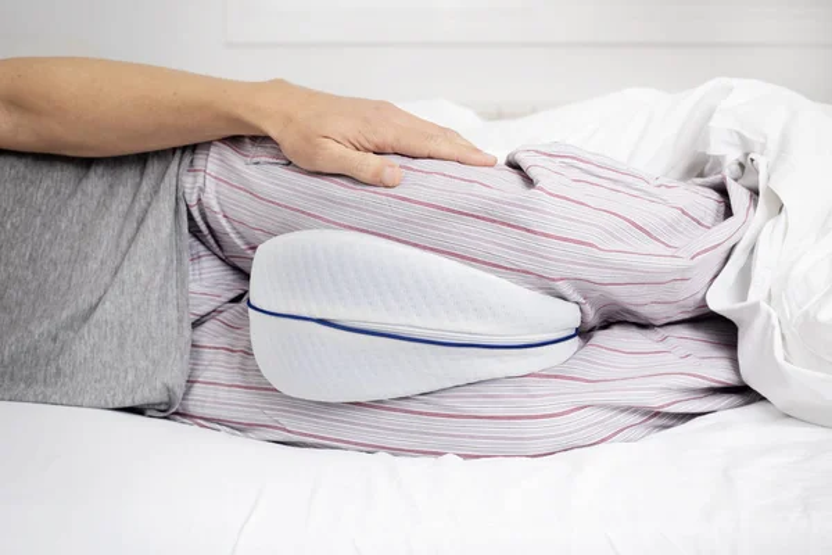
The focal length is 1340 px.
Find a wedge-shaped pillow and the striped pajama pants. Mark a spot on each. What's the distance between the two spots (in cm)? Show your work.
Wedge-shaped pillow: pixel (393, 319), depth ≈ 96.8 cm
Striped pajama pants: pixel (504, 237), depth ≈ 98.9 cm
Gap in the image plane ≈ 10.1 cm
Depth gap = 98.9 - 96.8 = 2.1 cm
Total distance = √(gap in the image plane² + depth gap²) = √(10.1² + 2.1²) = 10.3 cm
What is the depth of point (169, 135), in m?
1.112
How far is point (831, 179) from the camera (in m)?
1.057
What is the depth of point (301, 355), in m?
0.986
